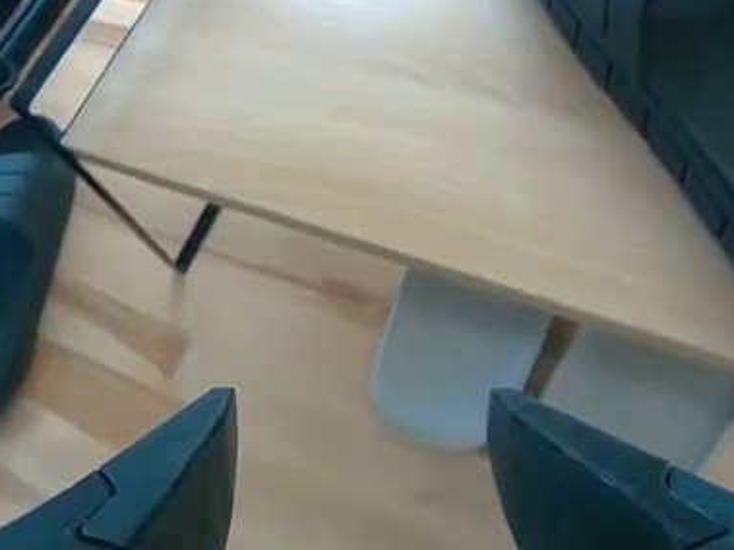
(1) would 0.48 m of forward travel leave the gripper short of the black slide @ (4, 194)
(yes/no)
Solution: No
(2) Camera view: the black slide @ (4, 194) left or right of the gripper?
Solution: left
